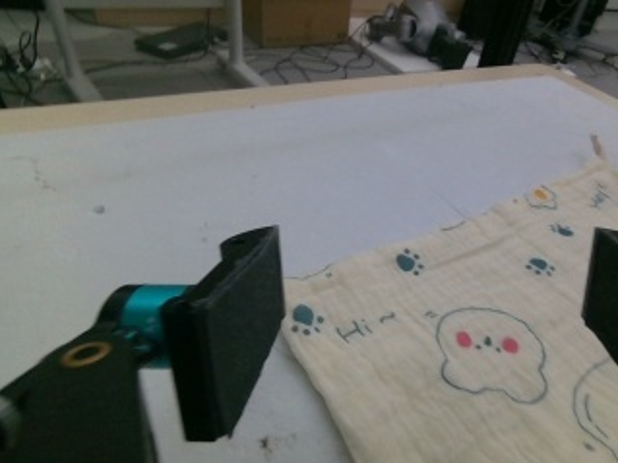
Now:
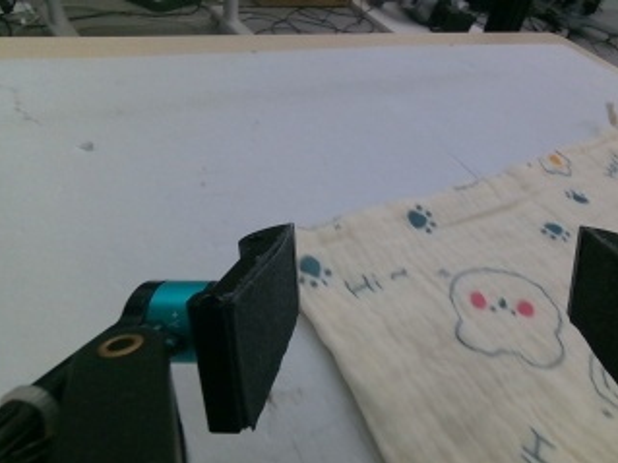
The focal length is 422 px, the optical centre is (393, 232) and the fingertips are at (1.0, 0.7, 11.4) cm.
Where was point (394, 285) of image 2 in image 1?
[383, 329]
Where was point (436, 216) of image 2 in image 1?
[424, 258]
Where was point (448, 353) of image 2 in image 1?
[434, 393]
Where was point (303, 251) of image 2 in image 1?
[296, 298]
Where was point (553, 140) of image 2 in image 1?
[538, 174]
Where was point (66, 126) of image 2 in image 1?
[80, 192]
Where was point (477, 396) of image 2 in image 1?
[462, 434]
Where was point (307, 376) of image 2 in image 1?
[300, 422]
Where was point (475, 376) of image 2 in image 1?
[460, 415]
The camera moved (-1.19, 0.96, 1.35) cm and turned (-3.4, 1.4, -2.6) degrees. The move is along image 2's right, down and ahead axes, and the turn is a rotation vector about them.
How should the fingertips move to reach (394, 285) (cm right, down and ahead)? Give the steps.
Same point in image 1: (383, 329)
Lens distortion: small
Without the rotation = (383, 329) rotated by (3.4, -1.4, 2.6) degrees = (369, 302)
Shift in x = 369 - 394 = -25 px
Pixels from centre = 369 - 393 = -24 px
Depth = (focal length * move right - pixels from centre * move ahead) / shift = (422 * (-1.19) - (-24) * 1.35) / (-25) = (-502.18 - (-32.4)) / (-25) = -469.78 / (-25) = 18.8 cm
Right of the camera = (x - centre x) * depth / focal length = (394 - 393) * 18.8 / 422 = 0.0 cm
Down from the camera = (y - centre y) * depth / focal length = (285 - 232) * 18.8 / 422 = 2.4 cm
From the fingertips = (right, down, depth) - fingertips = (0.0, 2.4, 18.8) - (1.0, 0.7, 11.4) = (-1.0, 1.7, 7.4) cm
Between the fingers? no
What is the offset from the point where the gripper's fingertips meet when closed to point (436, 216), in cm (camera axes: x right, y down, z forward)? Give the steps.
Same point in image 1: (424, 258)
Lens distortion: small
Without the rotation = (424, 258) rotated by (3.4, -1.4, 2.6) degrees = (413, 234)
Shift in x = 413 - 436 = -23 px
Pixels from centre = 413 - 393 = 20 px
Depth = (focal length * move right - pixels from centre * move ahead) / shift = (422 * (-1.19) - 20 * 1.35) / (-23) = (-502.18 - 27) / (-23) = -529.18 / (-23) = 23.0 cm
Right of the camera = (x - centre x) * depth / focal length = (436 - 393) * 23.0 / 422 = 2.3 cm
Down from the camera = (y - centre y) * depth / focal length = (216 - 232) * 23.0 / 422 = -0.9 cm
From the fingertips = (right, down, depth) - fingertips = (2.3, -0.9, 23.0) - (1.0, 0.7, 11.4) = (1.3, -1.6, 11.6) cm
Between the fingers? no
